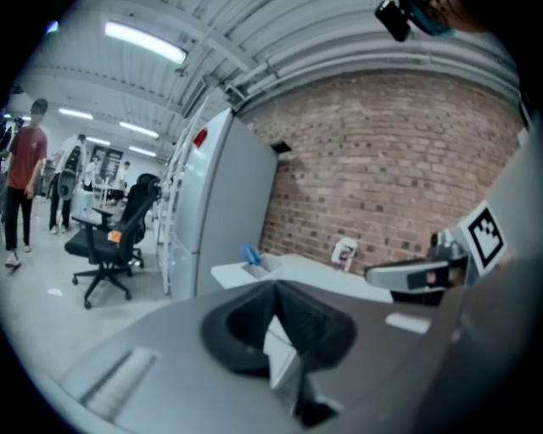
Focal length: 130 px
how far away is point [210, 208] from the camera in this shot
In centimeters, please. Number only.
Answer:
64.9
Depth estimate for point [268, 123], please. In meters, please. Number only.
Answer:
1.268
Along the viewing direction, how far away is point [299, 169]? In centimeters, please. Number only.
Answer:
95.8
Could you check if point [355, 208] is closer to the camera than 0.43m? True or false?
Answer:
false
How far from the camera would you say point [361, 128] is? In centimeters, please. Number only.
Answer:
68.3
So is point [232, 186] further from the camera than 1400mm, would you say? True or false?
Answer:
false
